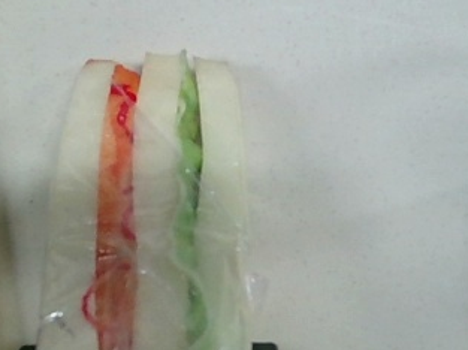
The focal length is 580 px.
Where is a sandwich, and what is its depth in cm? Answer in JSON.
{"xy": [148, 286], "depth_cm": 13.1}
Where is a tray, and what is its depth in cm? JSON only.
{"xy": [419, 2], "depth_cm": 18.9}
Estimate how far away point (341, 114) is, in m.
0.19
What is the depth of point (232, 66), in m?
0.19
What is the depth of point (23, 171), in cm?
19.0
